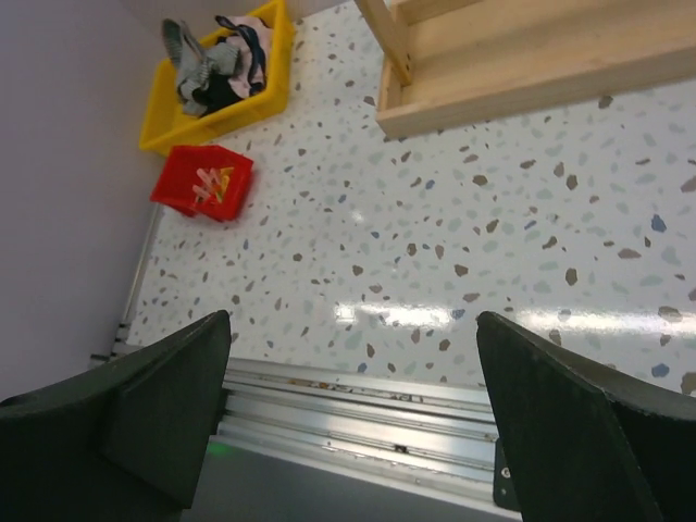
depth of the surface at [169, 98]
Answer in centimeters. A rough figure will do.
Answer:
101 cm.
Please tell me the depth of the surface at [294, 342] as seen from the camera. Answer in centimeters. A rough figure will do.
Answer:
64 cm.
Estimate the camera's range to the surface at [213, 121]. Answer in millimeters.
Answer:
835 mm.
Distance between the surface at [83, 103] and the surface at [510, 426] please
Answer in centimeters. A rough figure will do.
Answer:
102 cm.
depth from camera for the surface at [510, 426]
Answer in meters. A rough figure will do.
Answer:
0.12 m.
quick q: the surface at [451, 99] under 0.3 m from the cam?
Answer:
Nope.
